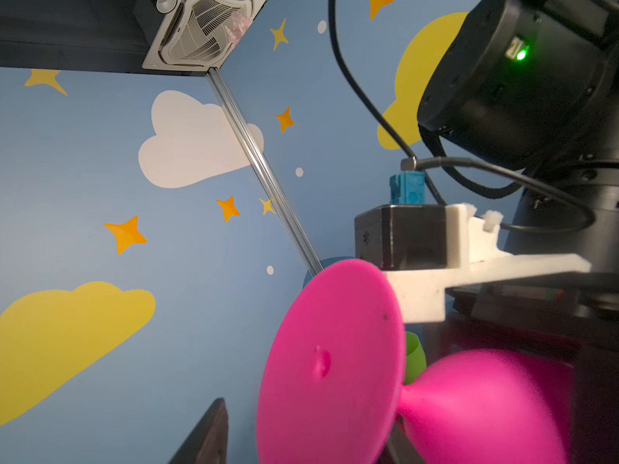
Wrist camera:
Prompt: At what distance from the camera does the spot at pixel (249, 239) appear in inches? A rough figure will do.
Response: 27

Prompt: Compute the depth of the spot at pixel (77, 367) in camera coordinates. Report lengths in inches. A rough figure will do.
Response: 14

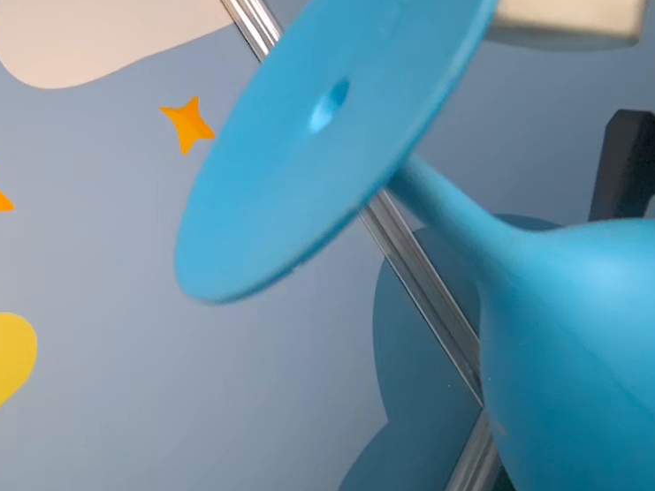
Prompt: At what distance from the camera does the spot at pixel (32, 298) appear in inches? A rough figure will do.
Response: 19

Prompt: Compute the depth of the spot at pixel (209, 484) in camera coordinates. Report lengths in inches. A rough figure will do.
Response: 22

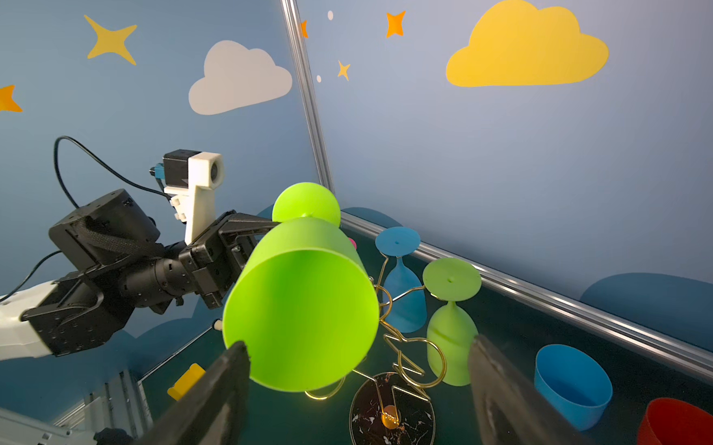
Prompt: At what distance from the camera does the spot at pixel (233, 51) appear in inches? A rough figure will do.
Response: 28

Prompt: Compute the depth of the spot at pixel (83, 299) in camera coordinates. Report lengths in inches. A rough figure will do.
Response: 12

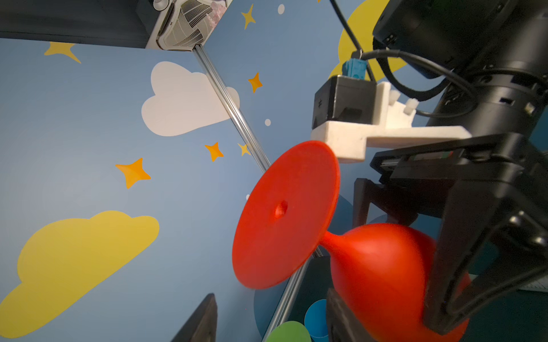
Prompt: At what distance from the camera does the spot at pixel (372, 323) appear in inches? A rough figure will do.
Response: 5

Prompt: Compute the depth of the spot at pixel (231, 209) in camera coordinates. Report lengths in inches. A rough figure will do.
Response: 25

